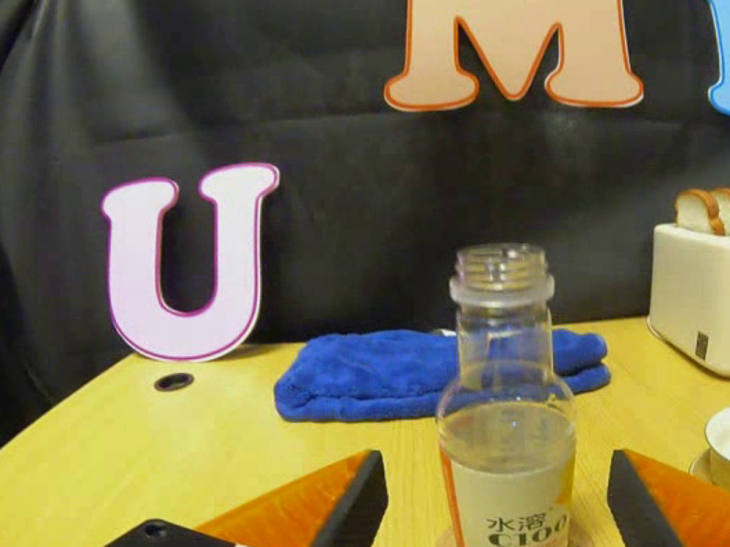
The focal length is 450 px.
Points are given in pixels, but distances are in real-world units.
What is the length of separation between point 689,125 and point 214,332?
0.747m

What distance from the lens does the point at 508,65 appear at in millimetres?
463

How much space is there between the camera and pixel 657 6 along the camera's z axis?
428 millimetres

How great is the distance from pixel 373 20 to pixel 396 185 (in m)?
0.251

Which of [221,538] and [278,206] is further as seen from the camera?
[278,206]

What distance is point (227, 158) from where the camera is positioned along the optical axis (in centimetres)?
55.6

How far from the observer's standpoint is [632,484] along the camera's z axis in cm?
9.8

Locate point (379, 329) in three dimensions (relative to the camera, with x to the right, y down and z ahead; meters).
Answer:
(0.018, 0.086, 0.602)

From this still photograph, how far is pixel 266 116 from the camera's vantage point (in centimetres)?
53.5

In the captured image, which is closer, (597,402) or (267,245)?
(597,402)

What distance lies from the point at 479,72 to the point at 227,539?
547mm

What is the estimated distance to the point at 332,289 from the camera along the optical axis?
59.1cm

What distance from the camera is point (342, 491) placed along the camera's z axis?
0.369 ft

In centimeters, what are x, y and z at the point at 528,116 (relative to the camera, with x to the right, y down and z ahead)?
(19.3, -22.5, 49.0)

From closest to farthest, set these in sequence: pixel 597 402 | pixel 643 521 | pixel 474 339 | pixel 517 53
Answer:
pixel 643 521 → pixel 474 339 → pixel 597 402 → pixel 517 53

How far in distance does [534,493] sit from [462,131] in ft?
1.554

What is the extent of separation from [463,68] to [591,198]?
10.09 inches

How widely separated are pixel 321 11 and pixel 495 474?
59.5 centimetres

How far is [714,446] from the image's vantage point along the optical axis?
0.171m

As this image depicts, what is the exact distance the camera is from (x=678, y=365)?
0.377 metres

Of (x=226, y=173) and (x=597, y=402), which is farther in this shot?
(x=226, y=173)

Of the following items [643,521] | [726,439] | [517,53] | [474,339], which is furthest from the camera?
[517,53]

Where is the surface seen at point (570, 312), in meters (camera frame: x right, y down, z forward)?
(0.285, 0.065, 0.569)
